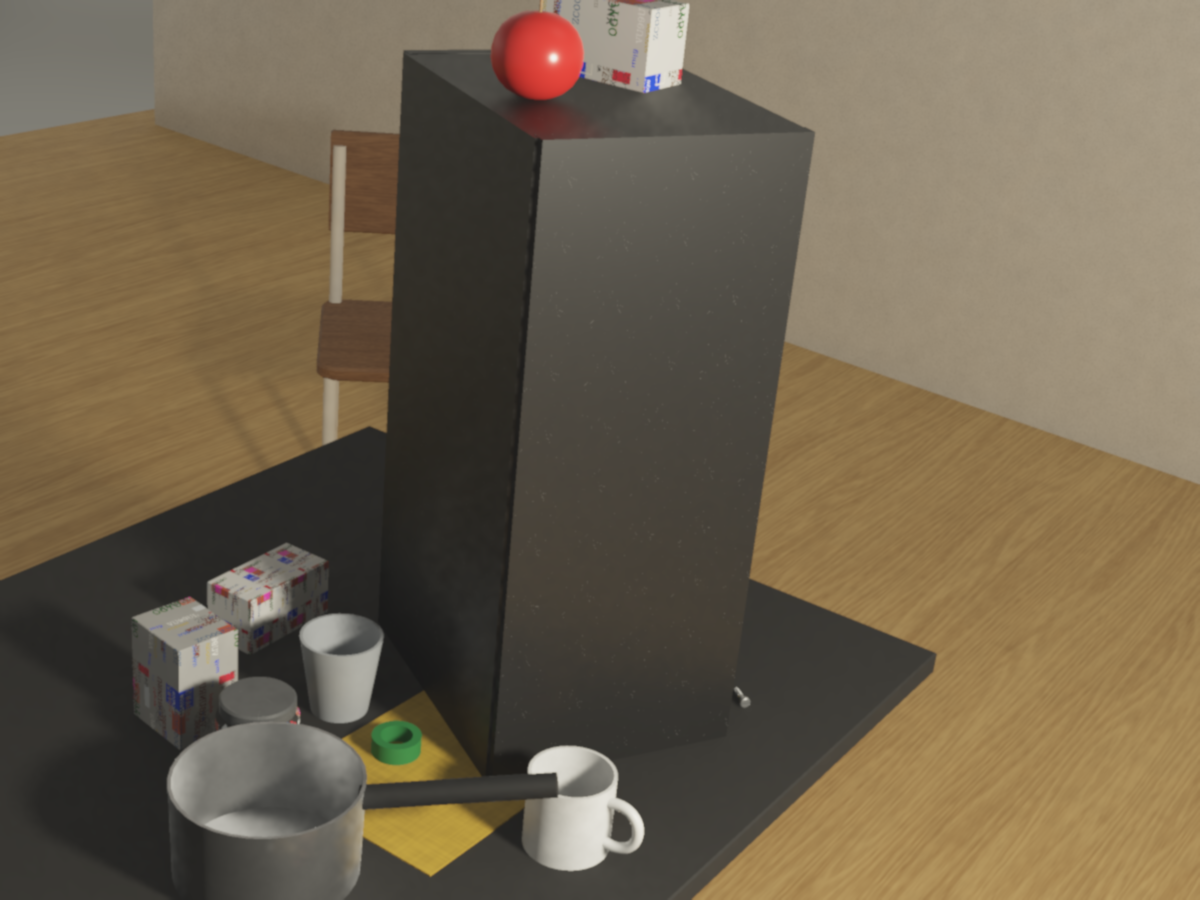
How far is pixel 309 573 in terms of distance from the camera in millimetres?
1854

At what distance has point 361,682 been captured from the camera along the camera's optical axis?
169.4 centimetres

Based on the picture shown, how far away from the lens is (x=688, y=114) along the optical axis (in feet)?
4.934

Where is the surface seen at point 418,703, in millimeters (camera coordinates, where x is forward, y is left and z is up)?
(1754, 189, -264)

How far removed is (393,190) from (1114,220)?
1.939 m

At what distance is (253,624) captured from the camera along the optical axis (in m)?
1.798

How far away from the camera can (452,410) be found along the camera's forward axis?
161.3 cm

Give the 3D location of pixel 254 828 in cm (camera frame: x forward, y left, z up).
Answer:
(154.0, 31.6, -34.6)

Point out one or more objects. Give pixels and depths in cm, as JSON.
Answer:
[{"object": "mug", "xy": [574, 820], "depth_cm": 151.1}]

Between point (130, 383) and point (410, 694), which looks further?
point (130, 383)

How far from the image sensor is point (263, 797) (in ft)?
5.136

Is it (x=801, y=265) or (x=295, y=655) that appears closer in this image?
(x=295, y=655)

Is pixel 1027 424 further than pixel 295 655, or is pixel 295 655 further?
pixel 1027 424

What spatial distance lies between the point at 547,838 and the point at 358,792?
0.599 feet

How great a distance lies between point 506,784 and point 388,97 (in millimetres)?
4793

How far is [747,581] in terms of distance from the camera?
1674 mm

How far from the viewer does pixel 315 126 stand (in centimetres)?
621.6

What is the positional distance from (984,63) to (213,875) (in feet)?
12.070
